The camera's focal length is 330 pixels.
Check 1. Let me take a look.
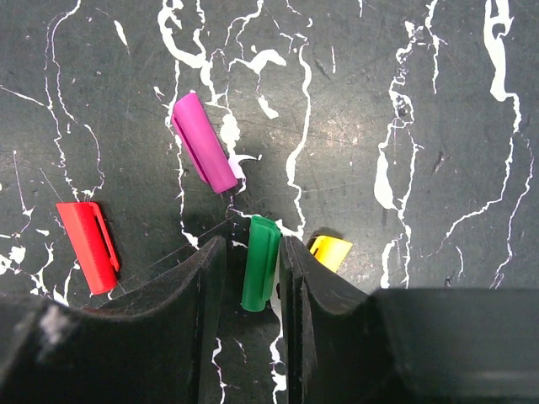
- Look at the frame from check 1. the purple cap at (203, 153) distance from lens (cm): 14
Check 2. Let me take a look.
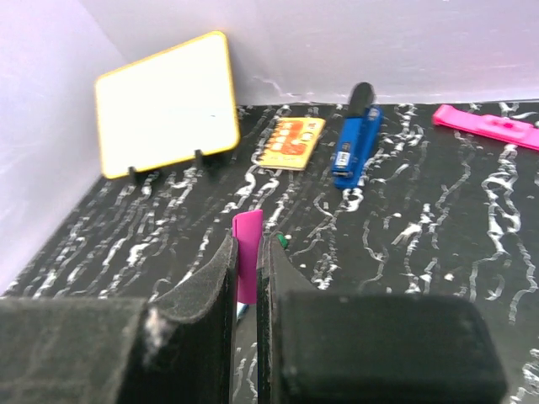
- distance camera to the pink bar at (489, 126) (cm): 39
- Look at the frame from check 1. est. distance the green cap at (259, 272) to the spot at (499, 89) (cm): 14
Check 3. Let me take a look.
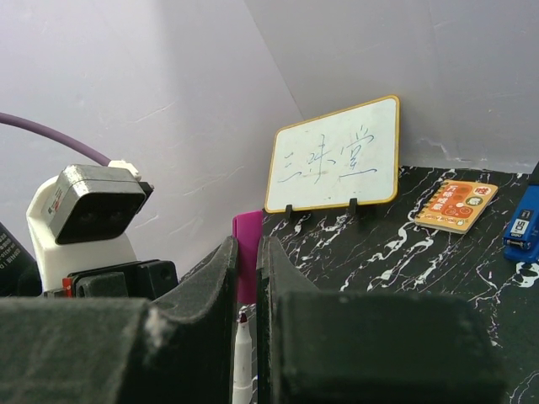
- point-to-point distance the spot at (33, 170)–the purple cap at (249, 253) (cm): 65
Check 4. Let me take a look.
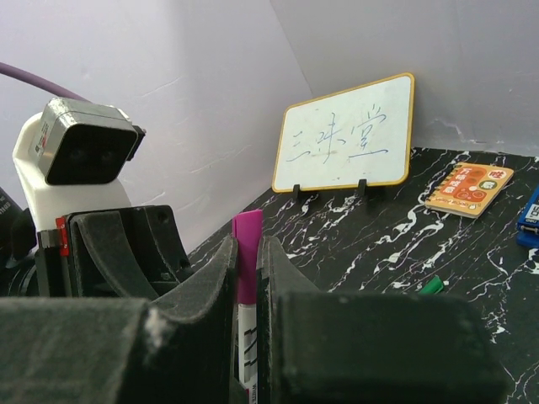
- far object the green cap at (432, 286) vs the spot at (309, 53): spot at (309, 53)
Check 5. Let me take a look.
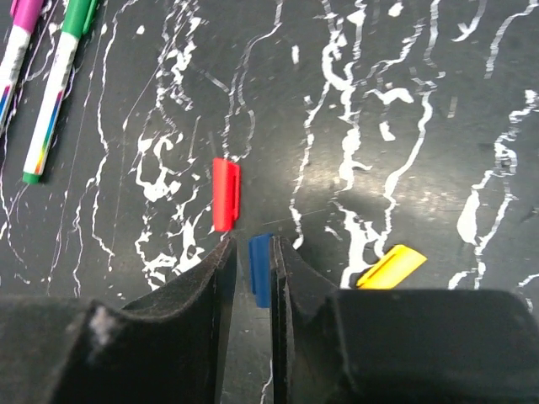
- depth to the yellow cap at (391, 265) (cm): 17
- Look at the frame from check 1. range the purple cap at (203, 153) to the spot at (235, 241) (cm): 4
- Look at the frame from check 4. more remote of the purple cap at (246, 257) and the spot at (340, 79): spot at (340, 79)
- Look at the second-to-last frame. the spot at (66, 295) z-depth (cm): 17
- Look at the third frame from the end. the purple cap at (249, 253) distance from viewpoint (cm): 14
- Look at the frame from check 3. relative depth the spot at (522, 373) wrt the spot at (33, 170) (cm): -32
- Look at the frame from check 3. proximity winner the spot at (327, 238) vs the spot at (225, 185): spot at (327, 238)
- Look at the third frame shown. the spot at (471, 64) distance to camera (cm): 48
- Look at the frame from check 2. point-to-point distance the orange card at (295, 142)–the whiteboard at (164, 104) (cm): 26
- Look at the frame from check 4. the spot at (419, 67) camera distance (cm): 57
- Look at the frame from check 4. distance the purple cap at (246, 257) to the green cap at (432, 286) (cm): 31
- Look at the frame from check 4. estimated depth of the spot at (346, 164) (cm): 62
